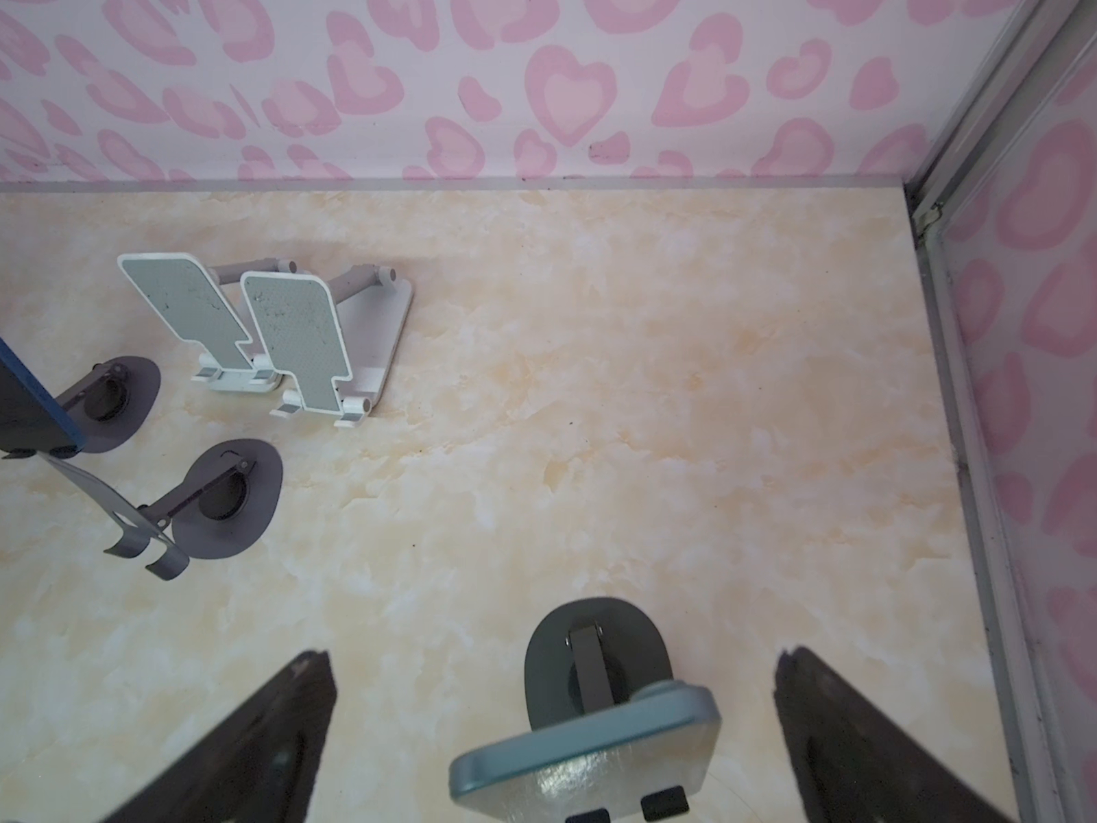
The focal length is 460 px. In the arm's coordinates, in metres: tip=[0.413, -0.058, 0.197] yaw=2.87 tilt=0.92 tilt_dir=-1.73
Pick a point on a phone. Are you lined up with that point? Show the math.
Phone: at (590, 758)
Spot straight below the gripper: (592, 657)
Error right in the image ~ 0.007 m
Error up in the image ~ -0.018 m
Image right, in the arm's axes = (cos(yaw), sin(yaw)) = (cos(2.87), sin(2.87)) = (-0.963, 0.268)
Image up, in the arm's axes = (-sin(yaw), cos(yaw)) = (-0.268, -0.963)
Move = error right * image right + error up * image up = 0.007 * (-0.963, 0.268) + (-0.018) * (-0.268, -0.963) = (-0.002, 0.019) m
Target = tip + move = (0.413, -0.058) + (-0.002, 0.019) = (0.411, -0.039) m
Distance to move = sqrt((-0.002)**2 + 0.019**2) = 0.019 m
Lined up (within 0.02 m)? 0.019 < 0.02, so yes
